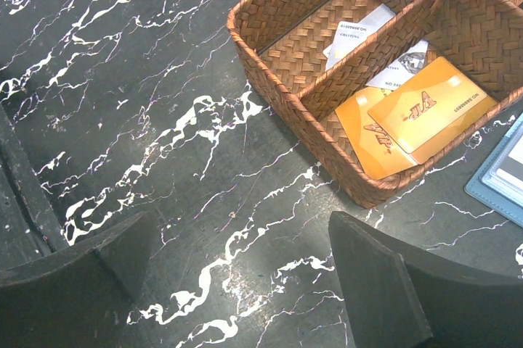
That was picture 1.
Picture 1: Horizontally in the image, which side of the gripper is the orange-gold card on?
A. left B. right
B
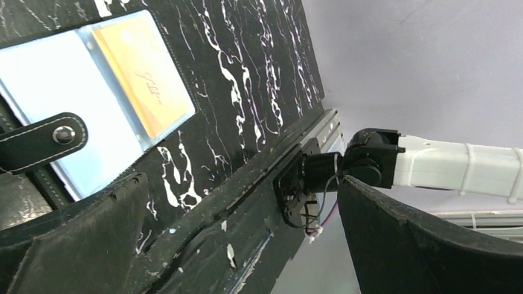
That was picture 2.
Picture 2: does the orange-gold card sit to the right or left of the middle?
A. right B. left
B
